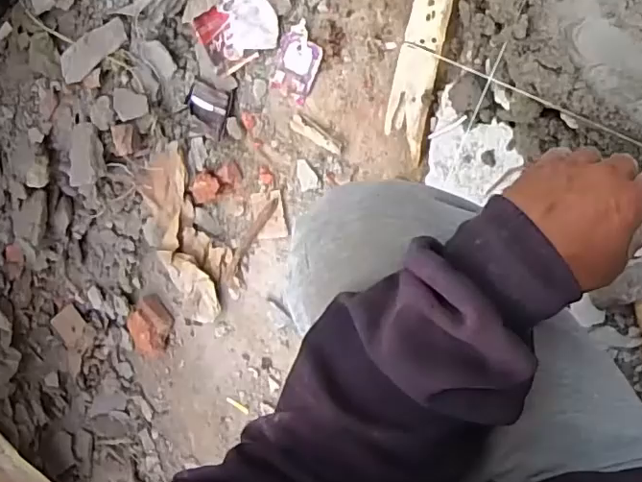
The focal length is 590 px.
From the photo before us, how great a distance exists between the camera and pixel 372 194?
34.1cm

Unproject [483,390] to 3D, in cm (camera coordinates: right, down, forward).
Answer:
(7.5, 7.4, 27.7)

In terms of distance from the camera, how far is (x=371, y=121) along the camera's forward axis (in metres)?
0.746

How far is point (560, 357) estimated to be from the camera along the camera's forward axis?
0.355 metres

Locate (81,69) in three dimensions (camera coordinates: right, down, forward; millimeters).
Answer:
(-388, -236, 837)

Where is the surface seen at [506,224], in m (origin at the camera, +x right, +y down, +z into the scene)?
(0.086, -0.007, 0.266)

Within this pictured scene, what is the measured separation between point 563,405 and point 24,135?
2.901 ft

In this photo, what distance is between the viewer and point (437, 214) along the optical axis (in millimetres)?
335

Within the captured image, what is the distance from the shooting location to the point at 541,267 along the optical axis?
0.260 metres

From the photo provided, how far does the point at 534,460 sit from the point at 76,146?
31.77 inches

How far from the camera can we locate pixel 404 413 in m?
0.279

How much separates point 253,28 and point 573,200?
613 mm

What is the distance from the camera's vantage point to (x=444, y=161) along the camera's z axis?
26.47 inches

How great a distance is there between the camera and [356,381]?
0.995 feet

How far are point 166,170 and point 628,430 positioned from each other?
2.473 ft

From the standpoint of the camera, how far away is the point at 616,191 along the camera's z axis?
27.1 cm
